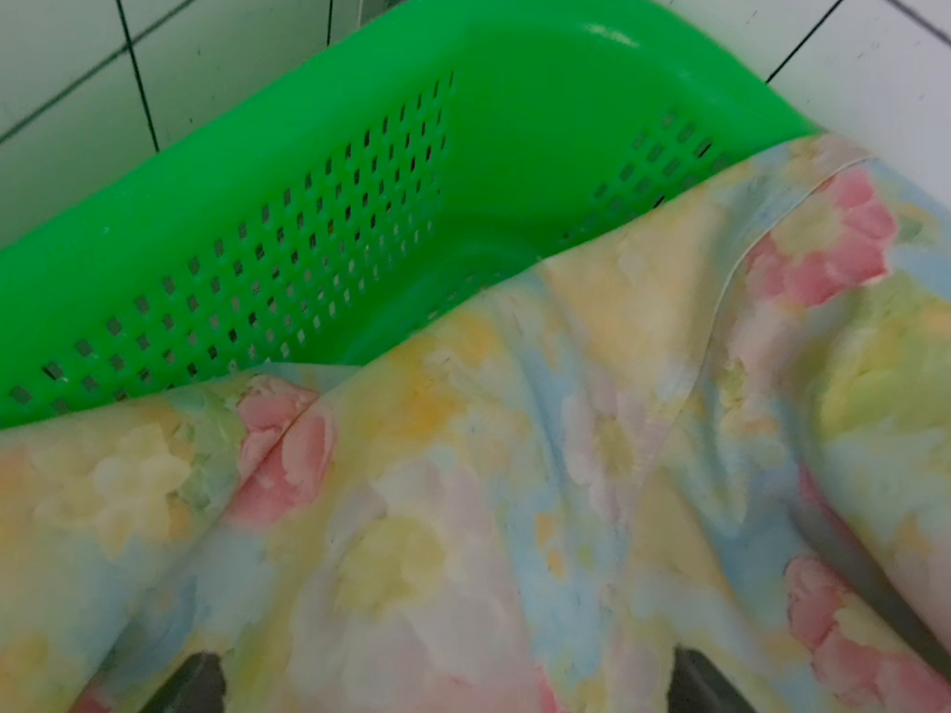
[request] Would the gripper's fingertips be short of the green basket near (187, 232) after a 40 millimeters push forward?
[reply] Yep.
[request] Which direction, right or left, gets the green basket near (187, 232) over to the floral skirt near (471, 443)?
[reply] Right.
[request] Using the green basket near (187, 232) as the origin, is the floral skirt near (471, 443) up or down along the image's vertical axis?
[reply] Down.
